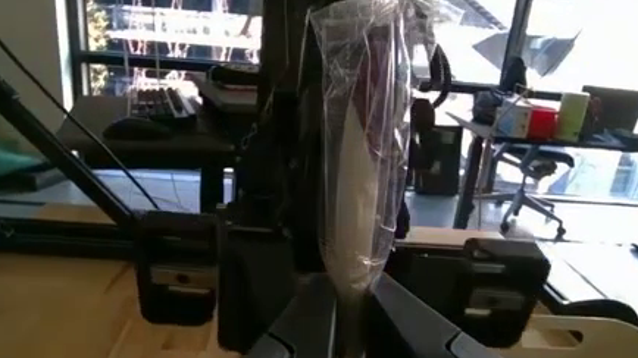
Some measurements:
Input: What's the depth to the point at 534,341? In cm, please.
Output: Maybe 42.0 cm.
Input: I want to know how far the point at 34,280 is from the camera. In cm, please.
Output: Roughly 53.7 cm from the viewpoint.
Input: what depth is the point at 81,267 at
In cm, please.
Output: The point at 81,267 sits about 57.9 cm away.
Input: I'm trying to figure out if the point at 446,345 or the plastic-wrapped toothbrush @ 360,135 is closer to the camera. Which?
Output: It's the point at 446,345.
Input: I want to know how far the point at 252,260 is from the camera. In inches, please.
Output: Roughly 7.6 in from the viewpoint.
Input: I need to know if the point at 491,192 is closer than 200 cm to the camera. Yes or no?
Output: no
